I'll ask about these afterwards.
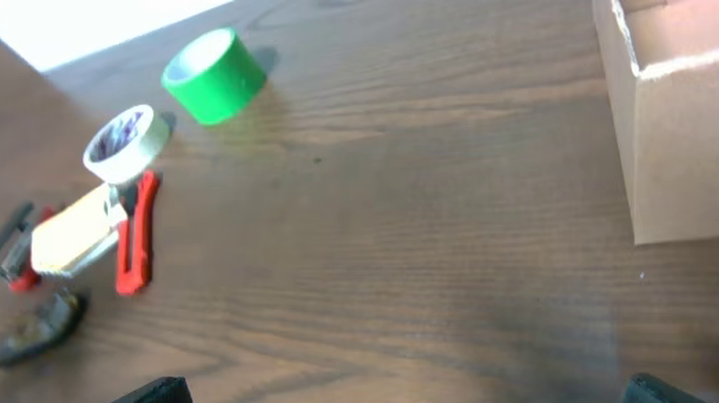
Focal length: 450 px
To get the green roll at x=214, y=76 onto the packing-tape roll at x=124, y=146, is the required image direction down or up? down
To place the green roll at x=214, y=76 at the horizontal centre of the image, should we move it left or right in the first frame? right
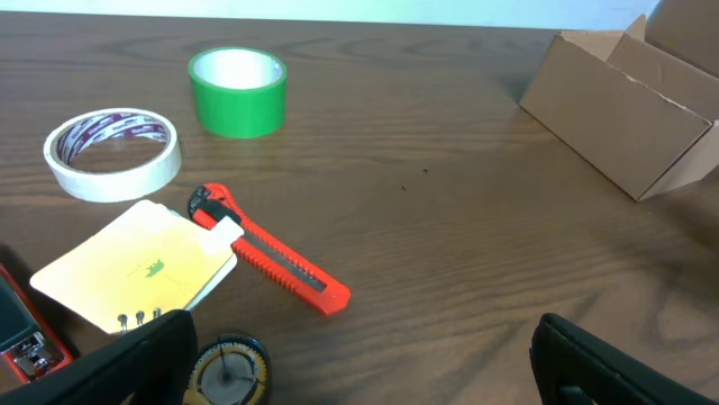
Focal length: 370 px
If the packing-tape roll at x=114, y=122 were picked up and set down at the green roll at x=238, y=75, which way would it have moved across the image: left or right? right
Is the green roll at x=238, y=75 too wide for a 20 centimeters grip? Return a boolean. false
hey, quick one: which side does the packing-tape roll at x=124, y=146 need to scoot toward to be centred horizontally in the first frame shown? right
